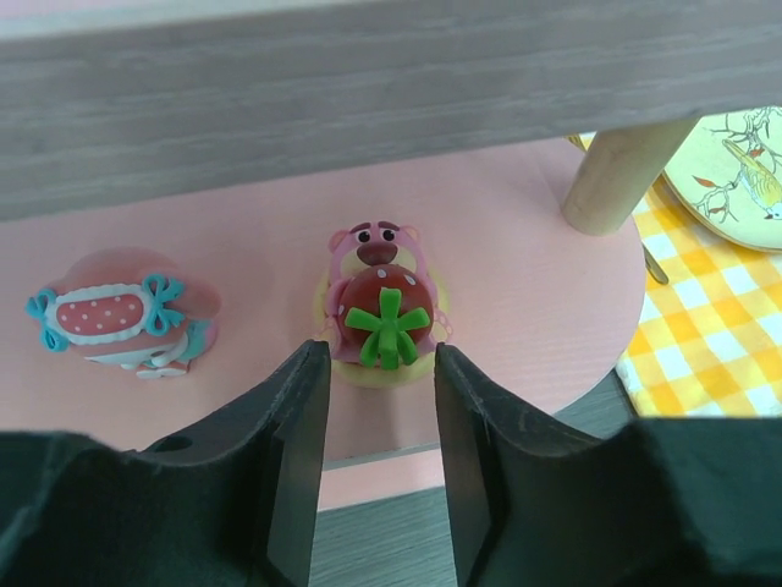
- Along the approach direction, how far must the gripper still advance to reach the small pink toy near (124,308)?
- 0.9cm
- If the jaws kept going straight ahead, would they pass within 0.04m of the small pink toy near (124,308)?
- no
